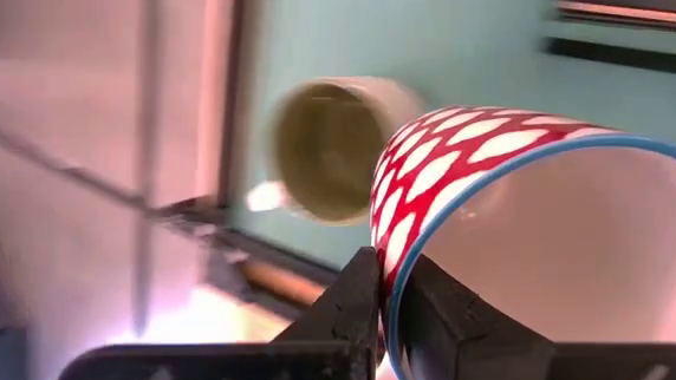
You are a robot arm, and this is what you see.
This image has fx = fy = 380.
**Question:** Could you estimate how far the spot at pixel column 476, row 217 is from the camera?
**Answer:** 150 millimeters

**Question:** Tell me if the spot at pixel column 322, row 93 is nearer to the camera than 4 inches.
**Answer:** no

